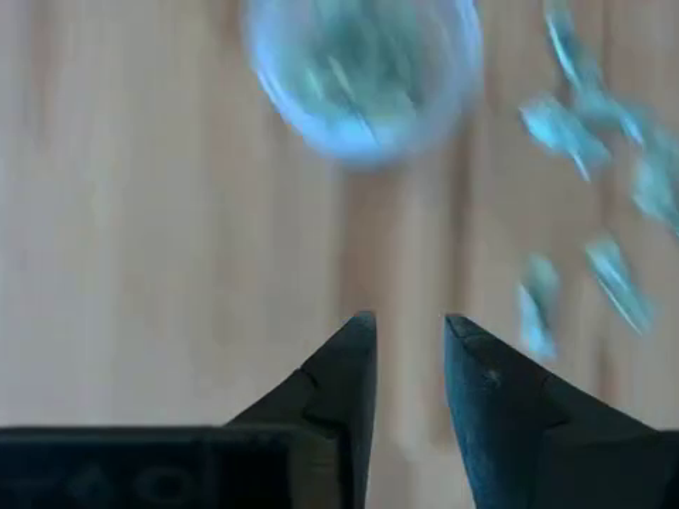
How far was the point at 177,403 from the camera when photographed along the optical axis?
28.4 cm

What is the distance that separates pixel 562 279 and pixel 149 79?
29.5 cm

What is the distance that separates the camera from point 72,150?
0.955ft

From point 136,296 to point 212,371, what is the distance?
6.5 cm

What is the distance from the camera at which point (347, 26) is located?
0.727ft

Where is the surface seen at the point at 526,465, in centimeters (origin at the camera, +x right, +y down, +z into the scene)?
(2.6, 2.9, 6.1)

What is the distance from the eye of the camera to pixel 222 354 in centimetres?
28.7

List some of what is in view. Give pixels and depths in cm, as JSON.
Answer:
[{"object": "cup", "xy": [360, 71], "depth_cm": 22.4}]

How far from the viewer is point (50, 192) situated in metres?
0.289

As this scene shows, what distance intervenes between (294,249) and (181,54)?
0.142 meters

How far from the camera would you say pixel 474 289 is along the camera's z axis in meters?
0.293

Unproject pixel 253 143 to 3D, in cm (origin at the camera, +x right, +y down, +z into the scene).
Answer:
(-5.3, -7.0, 29.5)

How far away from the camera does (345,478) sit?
65 mm

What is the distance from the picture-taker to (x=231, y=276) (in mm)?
290

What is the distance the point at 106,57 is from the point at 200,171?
0.091 m
